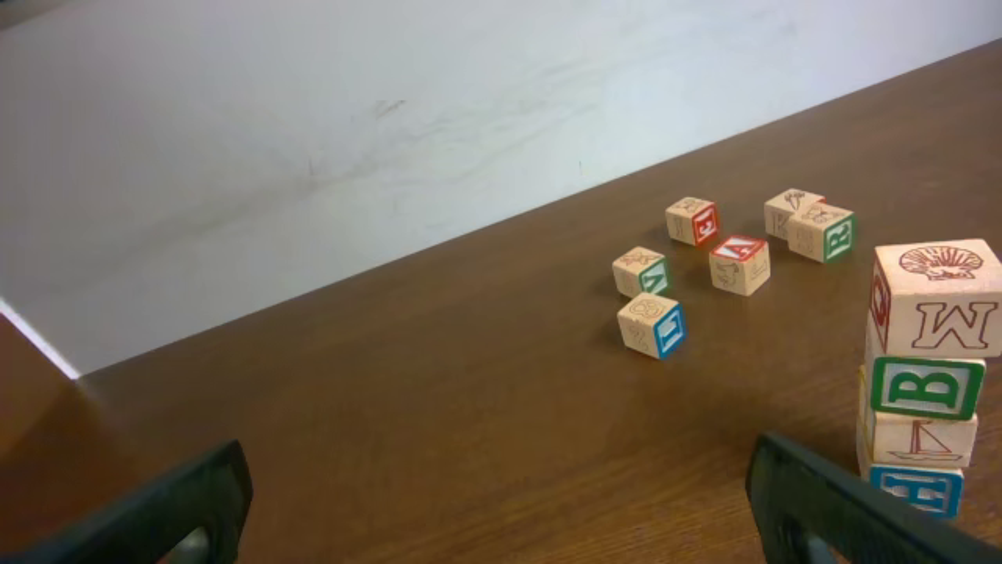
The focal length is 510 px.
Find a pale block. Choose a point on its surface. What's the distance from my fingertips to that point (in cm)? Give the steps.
Where the fingertips would meet: at (498, 463), depth: about 9.5 cm
Pale block: at (937, 279), depth: about 16.9 cm
Ahead = object depth - fingertip depth = 16.9 - 9.5 = 7.4 cm
Right of the fingertips: about 14.7 cm
Down from the fingertips: about -3.5 cm
Distance = sqrt(ahead^2 + right^2 + down^2) = sqrt(7.4^2 + 14.7^2 + (-3.5)^2) = 16.8 cm
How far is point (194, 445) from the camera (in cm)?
43.6
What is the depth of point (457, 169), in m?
0.59
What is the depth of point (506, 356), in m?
0.40
